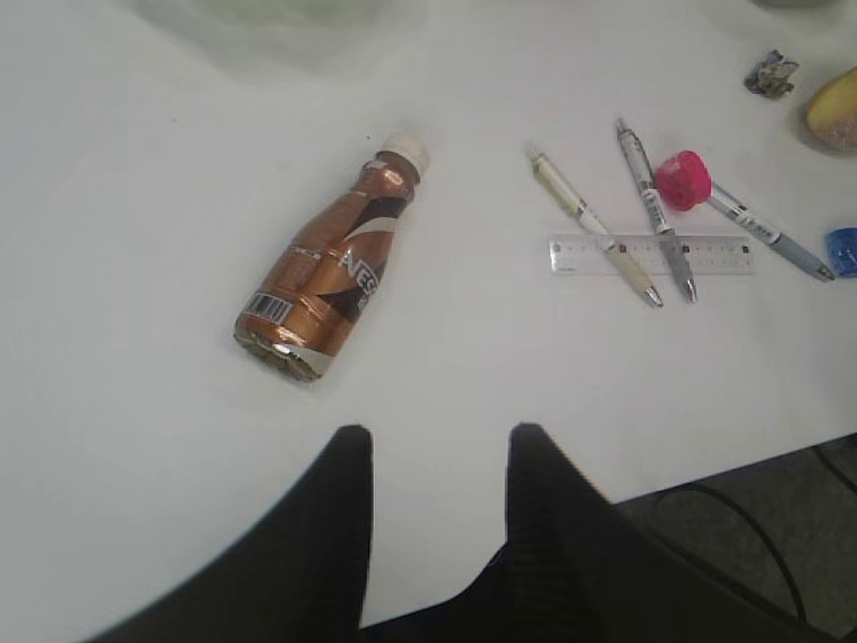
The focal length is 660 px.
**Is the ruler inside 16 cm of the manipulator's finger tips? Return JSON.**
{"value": false}

